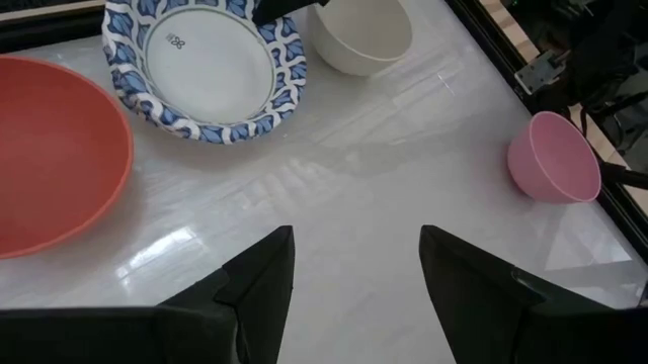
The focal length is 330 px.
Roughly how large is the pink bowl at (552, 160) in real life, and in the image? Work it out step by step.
Real size ≈ 14.1 cm
Edges: (521, 131), (590, 200)
Size in pixels = √((590 − 521)² + (200 − 131)²) = 98 px
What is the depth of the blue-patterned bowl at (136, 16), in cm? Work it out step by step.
Real size ≈ 18.5 cm
Edges: (110, 72), (305, 72)
Size in pixels = 305 − 110 = 195 px
Distance from the camera = focal length × real size / size in pixels = 330 × 18.5 / 195 = 31.3 cm
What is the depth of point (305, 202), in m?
0.37
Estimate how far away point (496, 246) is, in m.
0.47
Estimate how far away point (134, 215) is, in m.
0.30
